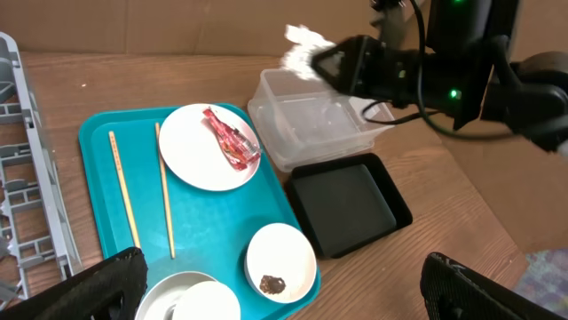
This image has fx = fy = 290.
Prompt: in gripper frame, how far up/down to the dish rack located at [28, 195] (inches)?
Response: The up/down offset of the dish rack located at [28, 195] from the tool axis, in the gripper frame, is 5.3 inches down.

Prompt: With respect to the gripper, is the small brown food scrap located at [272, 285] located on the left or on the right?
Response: That's left.

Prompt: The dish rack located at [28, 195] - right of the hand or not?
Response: no

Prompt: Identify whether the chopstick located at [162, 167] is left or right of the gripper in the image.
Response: left

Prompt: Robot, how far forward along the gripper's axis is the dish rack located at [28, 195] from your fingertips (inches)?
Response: About 9.7 inches.

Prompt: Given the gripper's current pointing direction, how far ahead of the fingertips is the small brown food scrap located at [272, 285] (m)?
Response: Looks like 0.245 metres.

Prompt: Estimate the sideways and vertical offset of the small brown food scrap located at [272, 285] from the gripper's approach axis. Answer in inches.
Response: It's 0.7 inches left and 11.7 inches down in the gripper's frame.

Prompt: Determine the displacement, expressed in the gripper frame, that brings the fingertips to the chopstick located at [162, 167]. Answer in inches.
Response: In the gripper's own frame, the offset from the fingertips to the chopstick located at [162, 167] is 8.1 inches left, 6.0 inches down and 14.1 inches forward.

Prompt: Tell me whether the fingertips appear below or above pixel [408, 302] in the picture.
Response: The fingertips appear above pixel [408, 302] in the picture.

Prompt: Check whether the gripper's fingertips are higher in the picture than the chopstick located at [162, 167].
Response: No.

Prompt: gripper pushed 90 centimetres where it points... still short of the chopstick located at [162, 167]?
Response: no

